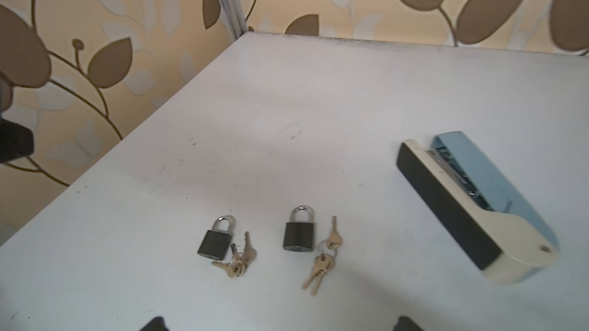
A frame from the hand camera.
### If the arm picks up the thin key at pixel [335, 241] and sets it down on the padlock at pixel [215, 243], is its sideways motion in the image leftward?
yes

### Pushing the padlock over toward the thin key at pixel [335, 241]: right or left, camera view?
right

